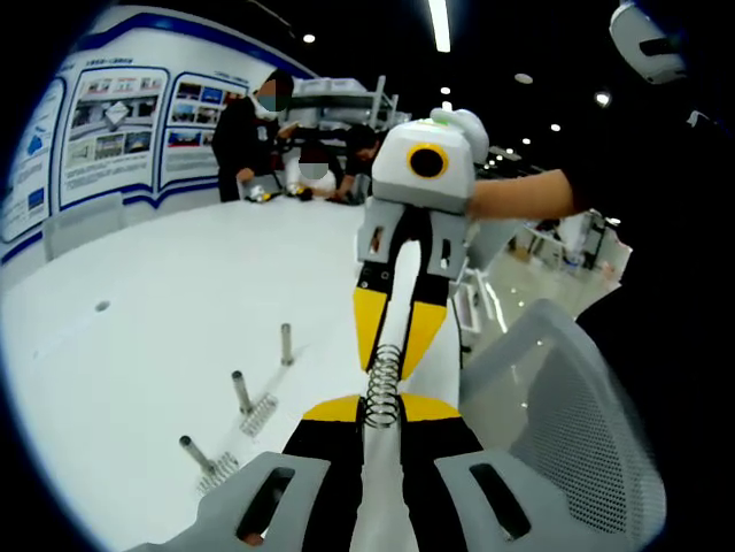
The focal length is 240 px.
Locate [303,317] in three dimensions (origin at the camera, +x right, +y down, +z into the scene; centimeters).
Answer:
(-11.2, 5.8, 37.7)

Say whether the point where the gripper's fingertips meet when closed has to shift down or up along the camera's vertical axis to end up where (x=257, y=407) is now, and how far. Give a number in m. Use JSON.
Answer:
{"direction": "down", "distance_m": 0.075}

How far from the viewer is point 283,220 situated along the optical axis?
2.957ft

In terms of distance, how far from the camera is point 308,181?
154.8 centimetres

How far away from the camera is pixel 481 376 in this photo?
11.76 inches

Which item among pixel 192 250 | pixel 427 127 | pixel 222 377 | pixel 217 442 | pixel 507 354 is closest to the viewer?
pixel 427 127

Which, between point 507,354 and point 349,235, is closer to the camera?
point 507,354

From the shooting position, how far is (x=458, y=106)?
336.3 cm

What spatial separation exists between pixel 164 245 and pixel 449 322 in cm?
76.7

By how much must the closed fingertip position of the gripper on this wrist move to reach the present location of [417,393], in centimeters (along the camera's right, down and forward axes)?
(5.1, 8.2, 16.4)

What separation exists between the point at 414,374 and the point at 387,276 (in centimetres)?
21.0

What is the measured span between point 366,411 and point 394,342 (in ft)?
0.877

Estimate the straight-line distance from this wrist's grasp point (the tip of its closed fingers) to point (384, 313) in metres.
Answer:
0.050

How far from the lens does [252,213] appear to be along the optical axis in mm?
939

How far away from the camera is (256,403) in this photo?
21.8cm

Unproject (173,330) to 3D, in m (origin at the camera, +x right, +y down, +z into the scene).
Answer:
(-0.296, 0.073, 0.267)

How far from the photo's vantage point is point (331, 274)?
0.543 meters

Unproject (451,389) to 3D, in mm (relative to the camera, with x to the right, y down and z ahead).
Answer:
(105, 144, 294)

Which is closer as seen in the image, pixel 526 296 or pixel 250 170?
pixel 250 170

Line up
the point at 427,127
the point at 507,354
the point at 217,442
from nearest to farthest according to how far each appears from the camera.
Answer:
the point at 427,127
the point at 217,442
the point at 507,354

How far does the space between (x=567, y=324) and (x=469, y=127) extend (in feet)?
0.767

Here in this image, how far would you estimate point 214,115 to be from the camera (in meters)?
1.563

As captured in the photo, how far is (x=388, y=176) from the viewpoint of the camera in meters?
0.162

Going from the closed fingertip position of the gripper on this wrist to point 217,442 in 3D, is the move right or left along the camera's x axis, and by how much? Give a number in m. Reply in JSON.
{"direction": "left", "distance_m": 0.154}

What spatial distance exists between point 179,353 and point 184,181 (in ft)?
7.498

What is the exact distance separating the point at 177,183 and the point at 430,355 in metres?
2.443
